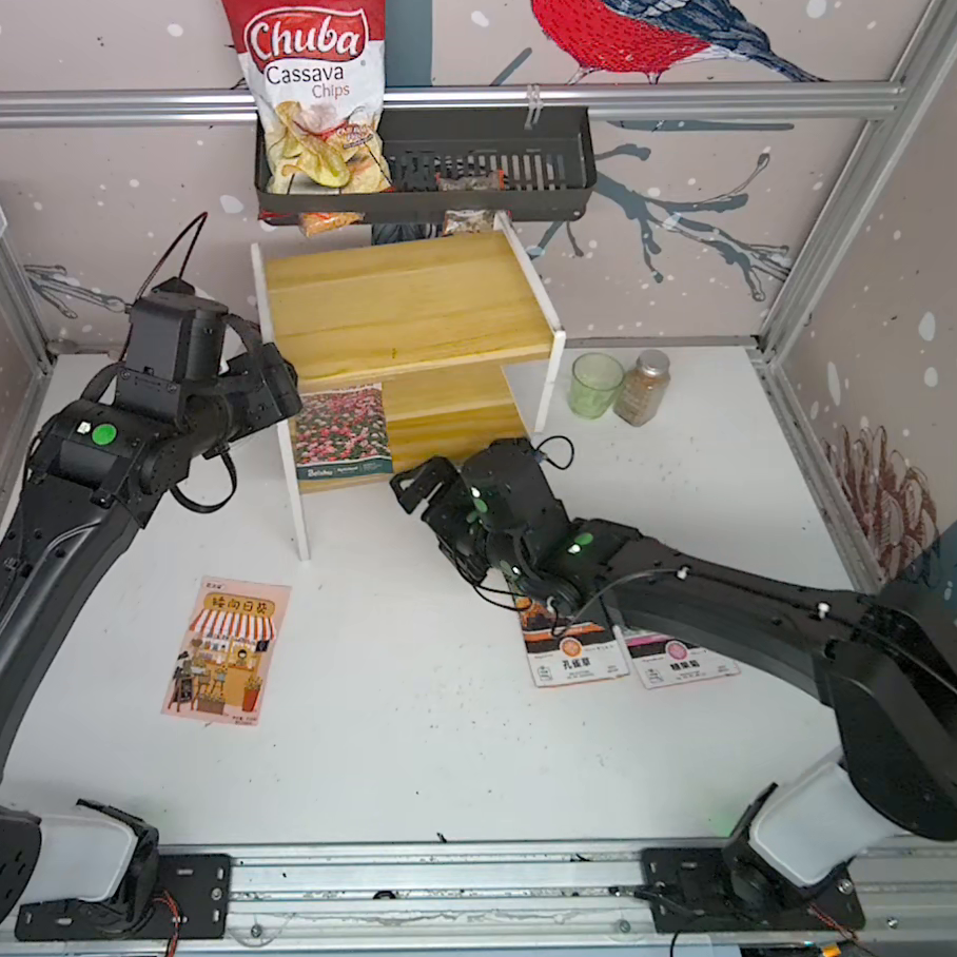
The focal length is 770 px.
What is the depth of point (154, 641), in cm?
91.9
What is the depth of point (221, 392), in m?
0.62
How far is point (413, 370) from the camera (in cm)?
75.4
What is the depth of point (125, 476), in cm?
47.2
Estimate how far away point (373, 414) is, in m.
0.93
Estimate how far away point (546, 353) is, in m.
0.77
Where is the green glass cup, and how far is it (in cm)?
(596, 376), 113.9 cm
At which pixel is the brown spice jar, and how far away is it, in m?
(642, 390), 1.073 m
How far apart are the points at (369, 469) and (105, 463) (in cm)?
43.3
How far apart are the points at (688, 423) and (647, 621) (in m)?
0.62
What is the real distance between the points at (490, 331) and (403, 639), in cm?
38.7
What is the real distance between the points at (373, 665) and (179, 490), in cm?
41.3
